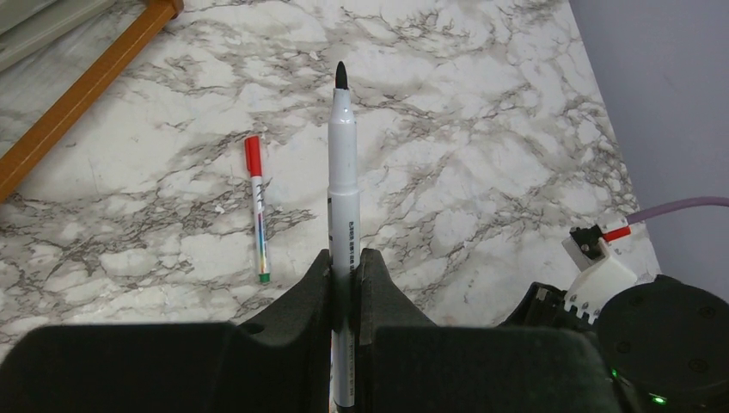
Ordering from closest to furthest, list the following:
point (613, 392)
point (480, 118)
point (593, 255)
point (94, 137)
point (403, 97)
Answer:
point (613, 392)
point (593, 255)
point (94, 137)
point (403, 97)
point (480, 118)

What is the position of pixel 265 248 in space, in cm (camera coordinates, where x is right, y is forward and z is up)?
(-9.5, 34.5, -3.4)

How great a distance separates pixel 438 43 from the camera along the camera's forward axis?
0.505 metres

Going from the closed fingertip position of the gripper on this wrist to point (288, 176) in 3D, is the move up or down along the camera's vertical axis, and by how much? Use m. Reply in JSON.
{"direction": "up", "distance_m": 0.053}

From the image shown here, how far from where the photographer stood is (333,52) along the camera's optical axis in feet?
1.420

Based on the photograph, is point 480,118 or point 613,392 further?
point 480,118

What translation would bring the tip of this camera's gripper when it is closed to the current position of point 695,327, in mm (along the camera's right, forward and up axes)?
(159, 22, -35)

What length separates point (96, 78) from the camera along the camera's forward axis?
30.3 cm

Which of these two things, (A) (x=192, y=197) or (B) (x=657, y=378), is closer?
(B) (x=657, y=378)

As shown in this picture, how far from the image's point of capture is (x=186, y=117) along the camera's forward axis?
34.9cm

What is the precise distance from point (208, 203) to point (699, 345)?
0.350 metres

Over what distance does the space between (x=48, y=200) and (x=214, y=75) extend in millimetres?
179

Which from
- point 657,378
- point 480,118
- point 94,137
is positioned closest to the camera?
point 657,378

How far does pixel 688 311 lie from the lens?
176mm

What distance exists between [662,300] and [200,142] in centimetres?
36.4

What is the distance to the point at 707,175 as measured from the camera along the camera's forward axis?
0.566 meters

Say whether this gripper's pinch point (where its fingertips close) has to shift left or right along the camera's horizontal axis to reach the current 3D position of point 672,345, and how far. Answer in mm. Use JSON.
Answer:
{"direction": "right", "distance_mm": 148}

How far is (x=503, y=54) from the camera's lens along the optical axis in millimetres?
557

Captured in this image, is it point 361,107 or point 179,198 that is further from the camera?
point 361,107

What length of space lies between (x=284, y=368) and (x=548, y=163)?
0.571m

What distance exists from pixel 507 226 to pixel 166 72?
1.394ft

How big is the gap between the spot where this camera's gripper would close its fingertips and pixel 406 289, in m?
0.269

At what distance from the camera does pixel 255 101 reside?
38.1 cm

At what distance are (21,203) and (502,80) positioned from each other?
56.3cm

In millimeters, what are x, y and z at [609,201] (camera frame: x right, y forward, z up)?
(381, 585, 15)

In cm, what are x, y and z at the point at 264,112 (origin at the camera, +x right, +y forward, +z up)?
(-10.7, 38.2, 10.1)

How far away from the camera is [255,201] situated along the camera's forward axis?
13.84 inches
